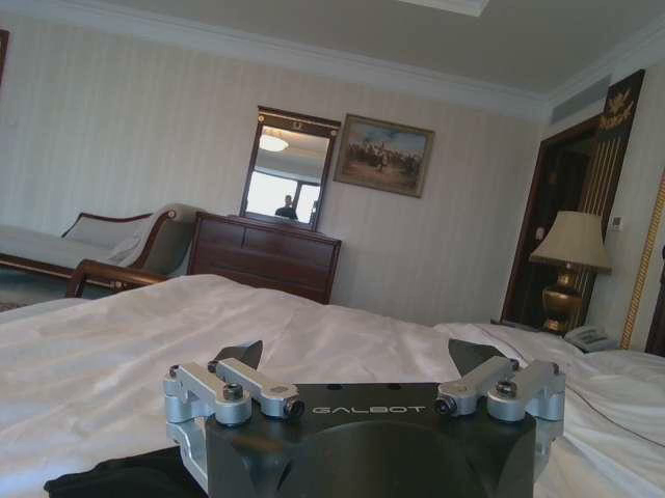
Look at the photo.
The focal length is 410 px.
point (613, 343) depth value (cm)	196.7
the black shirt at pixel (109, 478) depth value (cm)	32.3
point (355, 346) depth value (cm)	110.3
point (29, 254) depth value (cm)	283.0
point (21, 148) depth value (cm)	354.4
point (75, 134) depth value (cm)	354.7
